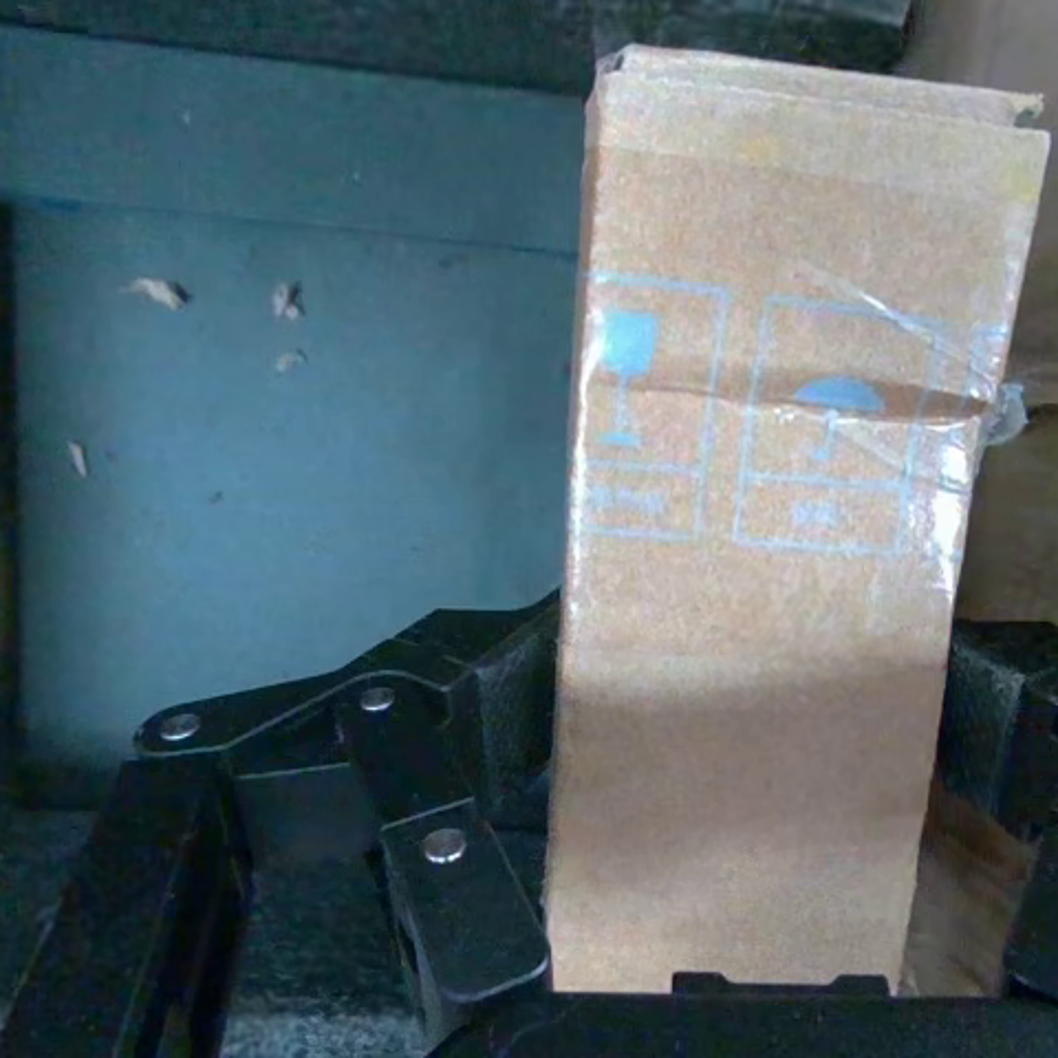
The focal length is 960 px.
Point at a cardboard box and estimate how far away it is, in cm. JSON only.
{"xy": [772, 638], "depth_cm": 12.5}
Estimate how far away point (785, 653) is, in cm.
12.6
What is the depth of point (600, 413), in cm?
11.8
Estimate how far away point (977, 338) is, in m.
0.119
